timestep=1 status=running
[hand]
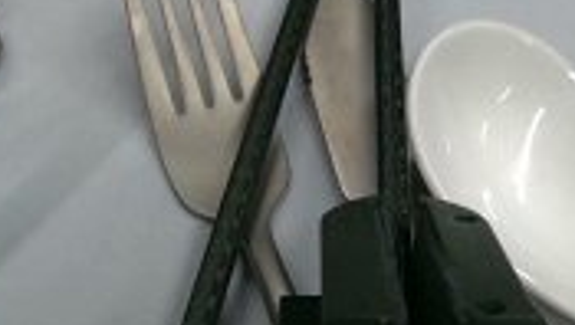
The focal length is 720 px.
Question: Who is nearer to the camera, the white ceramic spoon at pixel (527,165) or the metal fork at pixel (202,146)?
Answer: the white ceramic spoon

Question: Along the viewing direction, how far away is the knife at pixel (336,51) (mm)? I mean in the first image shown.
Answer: about 147 millimeters

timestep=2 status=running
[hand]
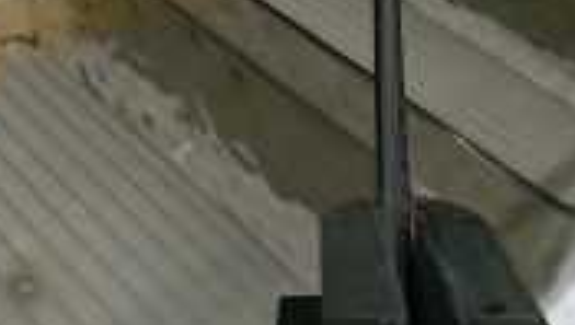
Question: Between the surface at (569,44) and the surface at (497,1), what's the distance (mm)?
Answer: about 44 millimeters

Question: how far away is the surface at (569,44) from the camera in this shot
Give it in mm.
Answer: about 347 millimeters

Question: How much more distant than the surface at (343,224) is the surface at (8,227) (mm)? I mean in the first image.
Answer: about 37 millimeters

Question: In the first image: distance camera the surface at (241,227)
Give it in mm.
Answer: about 128 millimeters

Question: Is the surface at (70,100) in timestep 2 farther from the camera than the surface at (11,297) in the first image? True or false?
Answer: true

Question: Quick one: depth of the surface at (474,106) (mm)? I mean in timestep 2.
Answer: about 339 millimeters

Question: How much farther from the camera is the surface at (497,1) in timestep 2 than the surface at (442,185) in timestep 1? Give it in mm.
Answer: 265 millimeters

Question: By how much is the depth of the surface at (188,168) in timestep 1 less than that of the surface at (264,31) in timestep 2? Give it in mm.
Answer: 113 millimeters

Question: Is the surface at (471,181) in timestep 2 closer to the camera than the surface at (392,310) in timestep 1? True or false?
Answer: false

